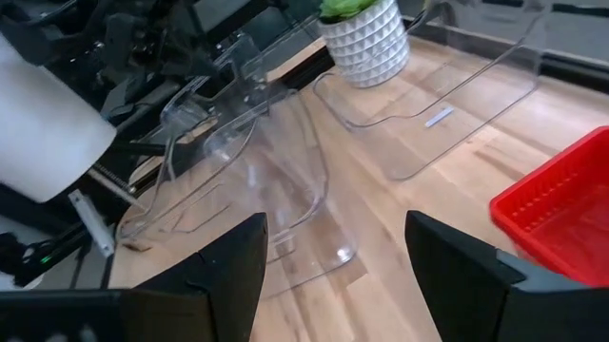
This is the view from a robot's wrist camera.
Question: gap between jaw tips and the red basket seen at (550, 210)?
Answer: 10.2 inches

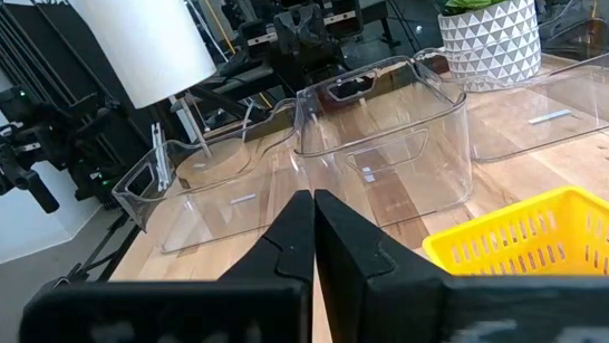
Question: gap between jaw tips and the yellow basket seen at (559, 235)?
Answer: 10.0 inches

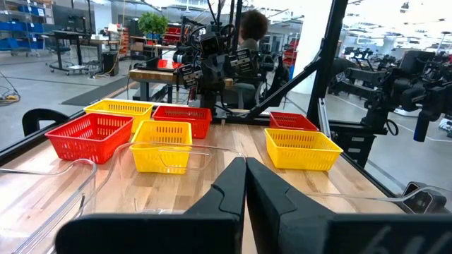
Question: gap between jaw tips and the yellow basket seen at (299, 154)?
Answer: 16.5 inches

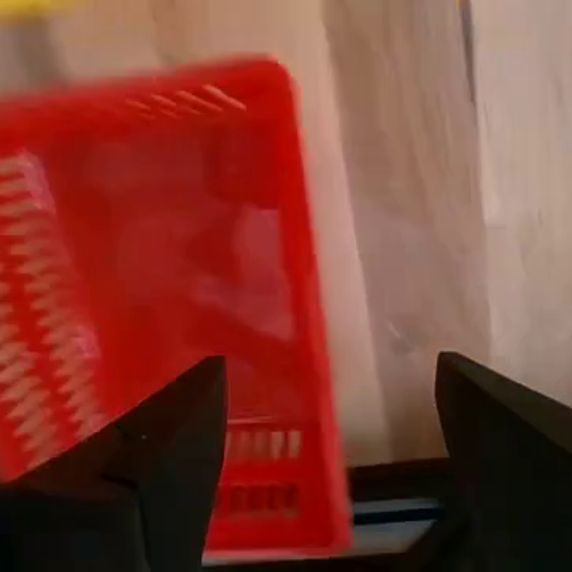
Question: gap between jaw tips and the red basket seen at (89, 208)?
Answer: 4.9 inches

